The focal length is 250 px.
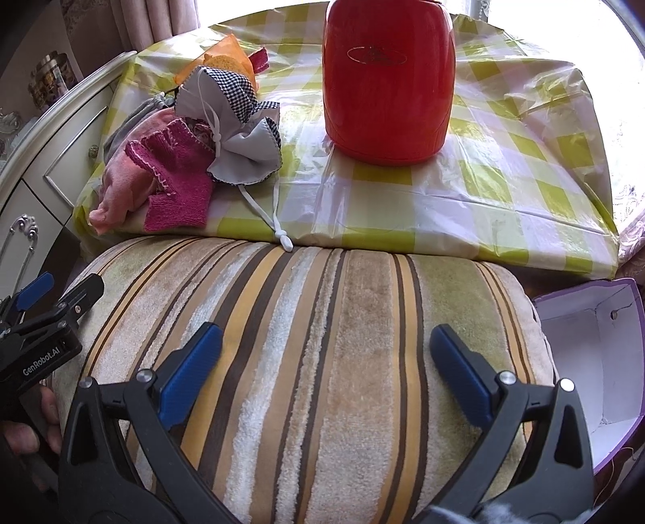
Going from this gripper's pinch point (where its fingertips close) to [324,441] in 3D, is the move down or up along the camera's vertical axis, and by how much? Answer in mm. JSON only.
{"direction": "down", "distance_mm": 35}

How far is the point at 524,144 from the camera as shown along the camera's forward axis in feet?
0.835

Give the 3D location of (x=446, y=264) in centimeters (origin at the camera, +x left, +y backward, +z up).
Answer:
(-8.3, -15.7, -0.9)

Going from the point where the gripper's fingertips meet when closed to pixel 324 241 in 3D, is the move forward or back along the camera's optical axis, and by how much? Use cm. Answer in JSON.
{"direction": "forward", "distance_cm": 6.5}

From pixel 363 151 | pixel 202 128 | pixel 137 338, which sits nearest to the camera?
pixel 137 338

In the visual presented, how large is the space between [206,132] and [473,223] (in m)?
0.301

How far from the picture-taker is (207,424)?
0.248 feet

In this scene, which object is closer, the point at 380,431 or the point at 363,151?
the point at 380,431

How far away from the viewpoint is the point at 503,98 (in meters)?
0.305

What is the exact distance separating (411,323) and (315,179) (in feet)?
0.537

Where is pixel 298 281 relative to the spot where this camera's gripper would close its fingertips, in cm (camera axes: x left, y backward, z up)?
(1.7, -1.3, 1.9)

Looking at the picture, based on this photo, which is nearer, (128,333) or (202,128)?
(128,333)

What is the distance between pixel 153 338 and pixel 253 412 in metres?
0.072

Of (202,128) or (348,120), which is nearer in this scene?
(348,120)

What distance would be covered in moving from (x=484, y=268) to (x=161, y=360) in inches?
8.43

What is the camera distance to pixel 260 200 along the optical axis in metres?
0.221

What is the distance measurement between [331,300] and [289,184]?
138 mm

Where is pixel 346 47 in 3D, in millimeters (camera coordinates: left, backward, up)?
(-16, -146, 160)

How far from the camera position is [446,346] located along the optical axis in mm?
90

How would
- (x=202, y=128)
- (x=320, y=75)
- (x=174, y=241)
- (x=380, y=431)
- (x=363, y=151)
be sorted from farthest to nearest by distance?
1. (x=320, y=75)
2. (x=202, y=128)
3. (x=363, y=151)
4. (x=174, y=241)
5. (x=380, y=431)

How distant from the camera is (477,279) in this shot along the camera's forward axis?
0.140 m

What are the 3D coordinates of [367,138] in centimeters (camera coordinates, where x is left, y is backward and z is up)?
(-3.8, -20.8, 10.3)

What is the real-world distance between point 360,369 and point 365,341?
1.5 cm

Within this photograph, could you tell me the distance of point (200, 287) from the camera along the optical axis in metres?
0.138

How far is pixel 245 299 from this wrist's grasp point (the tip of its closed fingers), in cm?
4.8

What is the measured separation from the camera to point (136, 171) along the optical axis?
0.210 metres

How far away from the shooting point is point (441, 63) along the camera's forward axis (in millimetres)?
142
